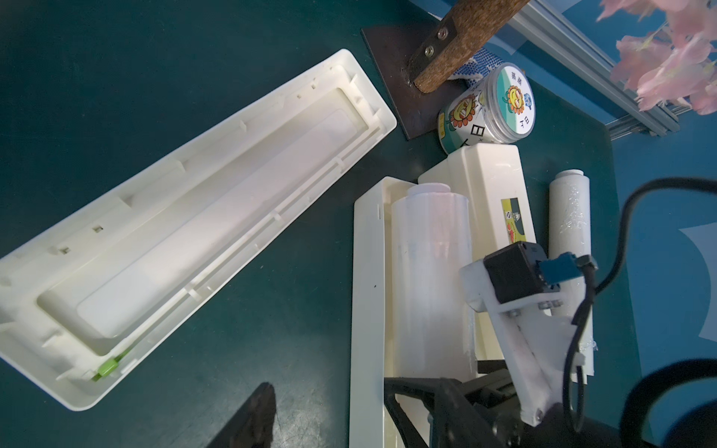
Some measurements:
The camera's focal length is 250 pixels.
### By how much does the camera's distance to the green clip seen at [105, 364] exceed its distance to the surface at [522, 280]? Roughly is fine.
26 millimeters.

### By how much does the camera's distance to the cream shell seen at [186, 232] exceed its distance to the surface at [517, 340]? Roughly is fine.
56 millimeters.

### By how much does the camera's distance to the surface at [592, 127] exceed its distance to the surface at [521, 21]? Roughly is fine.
210 millimeters.

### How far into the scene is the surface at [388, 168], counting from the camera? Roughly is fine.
307 millimeters.

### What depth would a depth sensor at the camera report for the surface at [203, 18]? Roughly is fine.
234 millimeters.

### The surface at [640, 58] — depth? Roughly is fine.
236 millimeters.

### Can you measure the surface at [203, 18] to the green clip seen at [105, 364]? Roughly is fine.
283 millimeters.

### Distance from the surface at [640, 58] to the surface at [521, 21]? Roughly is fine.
180 millimeters.

